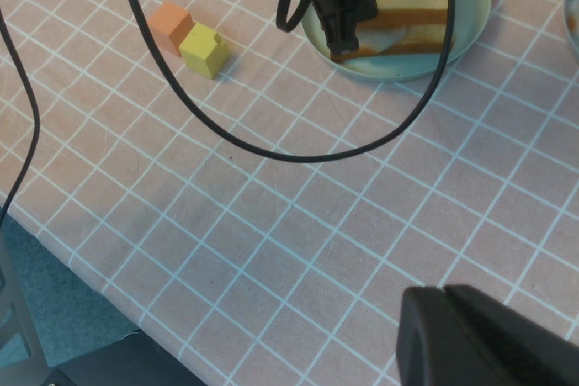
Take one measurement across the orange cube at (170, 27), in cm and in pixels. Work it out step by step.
Actual span ≈ 4.2 cm
Opposite edges: (151, 17), (186, 35)
Span in the image = √((186 − 151)² + (35 − 17)²) = 39 px
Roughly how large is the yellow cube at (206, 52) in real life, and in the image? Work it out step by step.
Actual span ≈ 4.7 cm
Opposite edges: (186, 38), (224, 64)
Span in the image = √((224 − 186)² + (64 − 38)²) = 46 px
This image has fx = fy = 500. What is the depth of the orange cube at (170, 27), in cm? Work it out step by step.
Distance = focal length × actual span / span in the image = 500 × 4.2 / 39 = 53.8 cm
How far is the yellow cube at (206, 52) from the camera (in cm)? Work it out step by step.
Distance = focal length × actual span / span in the image = 500 × 4.7 / 46 = 51.1 cm
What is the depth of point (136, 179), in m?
0.511
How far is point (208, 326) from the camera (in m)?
0.442
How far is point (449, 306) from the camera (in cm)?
9.8
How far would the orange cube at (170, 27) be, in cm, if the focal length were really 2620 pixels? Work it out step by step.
Distance = focal length × actual span / span in the image = 2620 × 4.2 / 39 = 282.2 cm
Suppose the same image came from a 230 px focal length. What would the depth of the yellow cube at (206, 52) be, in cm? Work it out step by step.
Distance = focal length × actual span / span in the image = 230 × 4.7 / 46 = 23.5 cm
